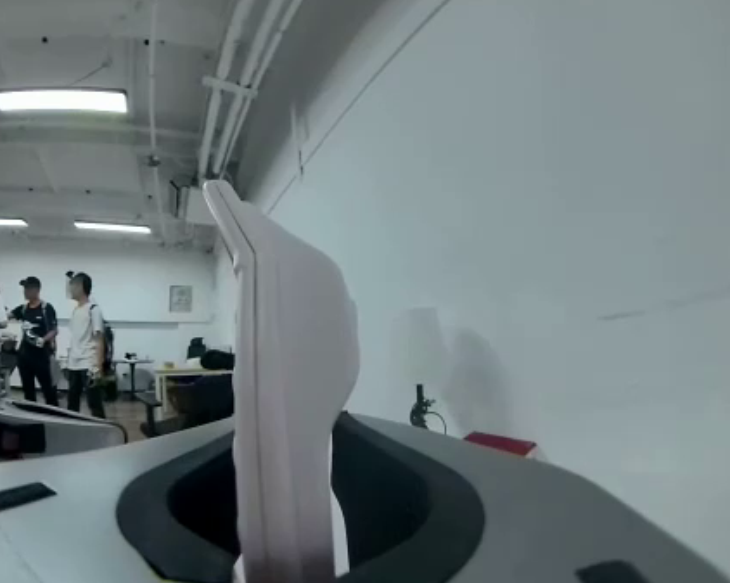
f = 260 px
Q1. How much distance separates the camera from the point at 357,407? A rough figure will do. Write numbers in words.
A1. One hundred three centimetres

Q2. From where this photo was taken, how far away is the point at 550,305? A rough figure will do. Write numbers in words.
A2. Fifty-two centimetres

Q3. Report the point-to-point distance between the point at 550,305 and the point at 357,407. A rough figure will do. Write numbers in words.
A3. Eighty centimetres

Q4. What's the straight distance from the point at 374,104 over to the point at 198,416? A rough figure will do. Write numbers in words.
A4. One hundred eighty-seven centimetres

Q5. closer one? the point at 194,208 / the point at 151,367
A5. The point at 194,208

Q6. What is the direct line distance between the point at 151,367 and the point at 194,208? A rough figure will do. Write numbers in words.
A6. Three hundred ten centimetres

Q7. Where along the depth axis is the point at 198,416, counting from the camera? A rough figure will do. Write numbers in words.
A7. One hundred twenty-five centimetres

